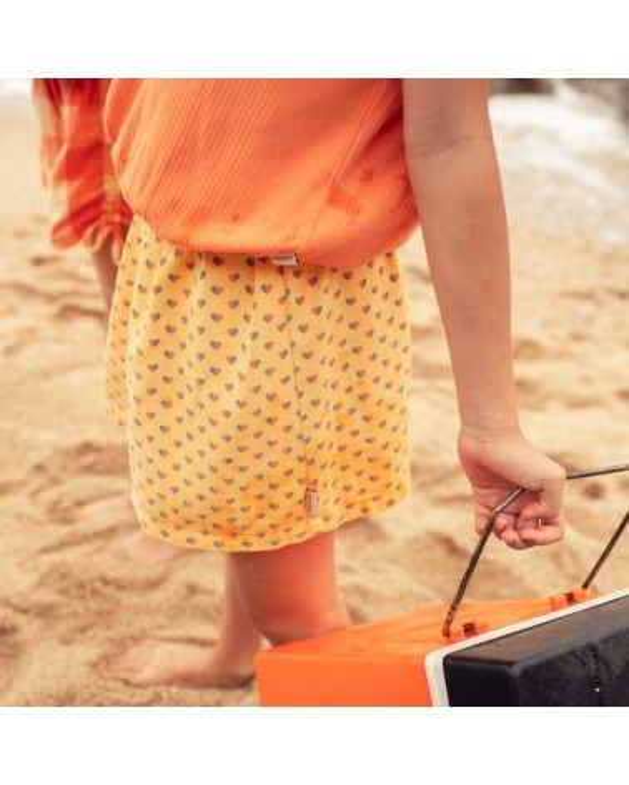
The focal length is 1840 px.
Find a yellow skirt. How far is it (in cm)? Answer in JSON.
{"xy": [258, 393], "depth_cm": 158.3}
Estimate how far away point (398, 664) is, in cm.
151.1
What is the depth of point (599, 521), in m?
2.34
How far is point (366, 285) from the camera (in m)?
1.62
